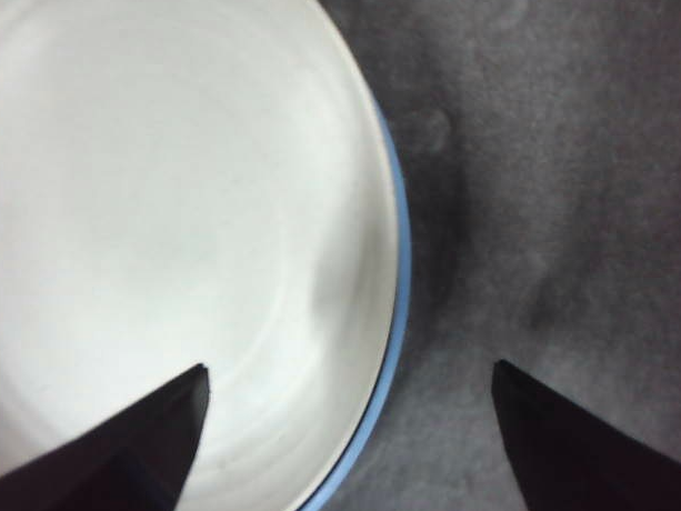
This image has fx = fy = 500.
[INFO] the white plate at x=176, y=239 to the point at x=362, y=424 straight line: 9.2 cm
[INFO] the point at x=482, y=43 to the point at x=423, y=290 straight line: 7.7 cm
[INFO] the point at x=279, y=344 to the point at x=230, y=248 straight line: 3.7 cm
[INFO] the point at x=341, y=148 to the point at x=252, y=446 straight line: 10.1 cm
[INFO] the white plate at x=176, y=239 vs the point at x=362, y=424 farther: the white plate at x=176, y=239
